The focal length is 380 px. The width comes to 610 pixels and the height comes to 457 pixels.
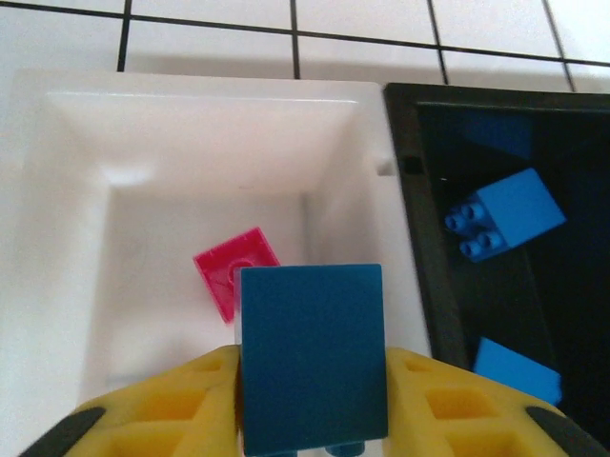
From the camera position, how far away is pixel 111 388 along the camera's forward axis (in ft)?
0.522

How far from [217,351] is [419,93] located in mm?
112

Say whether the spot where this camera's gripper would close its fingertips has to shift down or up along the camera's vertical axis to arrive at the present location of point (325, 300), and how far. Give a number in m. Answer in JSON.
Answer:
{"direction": "up", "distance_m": 0.019}

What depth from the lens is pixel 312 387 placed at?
7.9cm

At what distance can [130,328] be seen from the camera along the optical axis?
6.61 inches

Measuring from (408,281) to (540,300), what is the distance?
13.3cm

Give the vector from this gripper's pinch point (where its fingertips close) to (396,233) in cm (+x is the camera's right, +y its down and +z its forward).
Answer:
(2.8, -3.3, 2.6)

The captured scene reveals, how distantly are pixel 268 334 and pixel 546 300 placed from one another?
182 mm

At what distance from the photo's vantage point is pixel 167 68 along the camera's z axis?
21.3cm

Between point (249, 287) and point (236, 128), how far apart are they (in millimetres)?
78

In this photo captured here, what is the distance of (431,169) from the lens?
7.35 inches

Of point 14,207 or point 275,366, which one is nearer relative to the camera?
point 275,366

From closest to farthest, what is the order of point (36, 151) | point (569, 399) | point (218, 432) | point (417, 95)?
point (218, 432) → point (36, 151) → point (417, 95) → point (569, 399)

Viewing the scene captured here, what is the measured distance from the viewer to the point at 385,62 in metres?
0.243

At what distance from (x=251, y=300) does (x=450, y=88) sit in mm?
113

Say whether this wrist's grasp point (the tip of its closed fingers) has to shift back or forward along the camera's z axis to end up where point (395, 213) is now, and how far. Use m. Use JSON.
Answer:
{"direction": "forward", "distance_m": 0.028}

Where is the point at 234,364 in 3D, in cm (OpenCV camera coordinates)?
(-1.5, 2.9, 8.1)

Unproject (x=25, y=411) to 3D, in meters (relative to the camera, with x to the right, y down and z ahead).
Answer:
(-0.075, 0.049, 0.101)

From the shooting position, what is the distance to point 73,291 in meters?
0.137

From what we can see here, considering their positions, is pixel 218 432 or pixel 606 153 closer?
pixel 218 432

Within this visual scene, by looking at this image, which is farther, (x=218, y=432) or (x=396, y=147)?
(x=396, y=147)

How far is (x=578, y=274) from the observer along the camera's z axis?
18.0cm

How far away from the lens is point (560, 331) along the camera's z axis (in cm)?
19.1

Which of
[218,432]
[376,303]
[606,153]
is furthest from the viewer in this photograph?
[606,153]

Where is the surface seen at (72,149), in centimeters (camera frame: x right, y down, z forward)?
(-8.1, -2.9, 13.2)

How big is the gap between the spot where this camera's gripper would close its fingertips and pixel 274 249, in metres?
0.099

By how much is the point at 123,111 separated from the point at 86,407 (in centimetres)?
9.6
